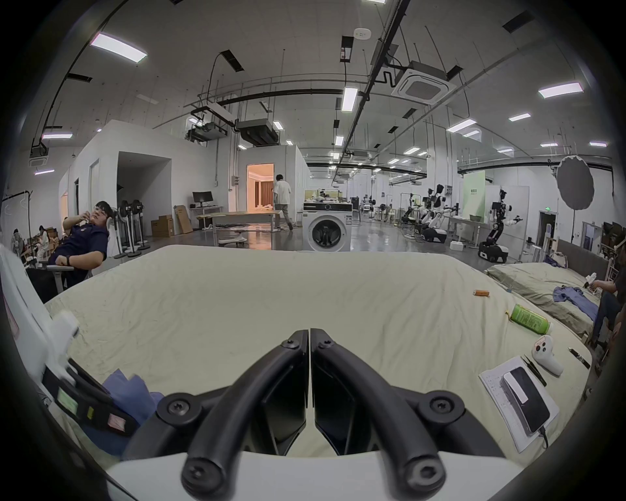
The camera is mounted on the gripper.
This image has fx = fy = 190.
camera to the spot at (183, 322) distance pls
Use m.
0.38
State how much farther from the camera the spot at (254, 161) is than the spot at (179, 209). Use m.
2.01
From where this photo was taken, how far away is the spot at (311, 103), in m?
6.29
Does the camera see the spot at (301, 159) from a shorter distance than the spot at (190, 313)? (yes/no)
No
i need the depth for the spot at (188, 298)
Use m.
0.50
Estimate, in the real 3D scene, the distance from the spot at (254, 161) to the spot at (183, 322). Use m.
7.55
